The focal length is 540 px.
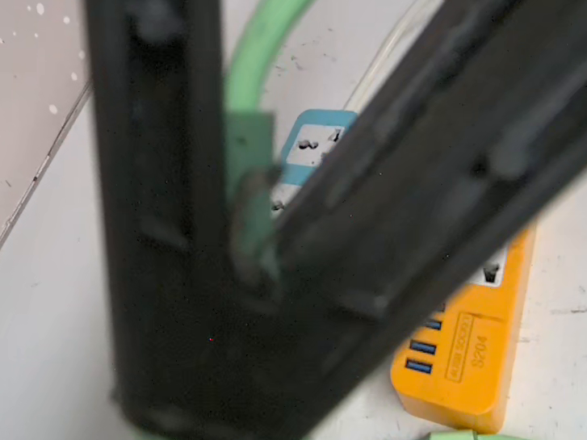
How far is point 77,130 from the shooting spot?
561 millimetres

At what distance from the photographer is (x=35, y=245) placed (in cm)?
48.4

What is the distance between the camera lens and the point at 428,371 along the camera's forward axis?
27.9 cm

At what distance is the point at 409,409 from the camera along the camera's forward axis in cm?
29.4

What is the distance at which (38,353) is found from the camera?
1.349ft

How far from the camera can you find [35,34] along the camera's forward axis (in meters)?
0.572

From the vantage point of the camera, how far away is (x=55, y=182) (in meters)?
0.524

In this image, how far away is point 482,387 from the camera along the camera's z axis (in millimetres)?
267

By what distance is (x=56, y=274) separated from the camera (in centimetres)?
45.1
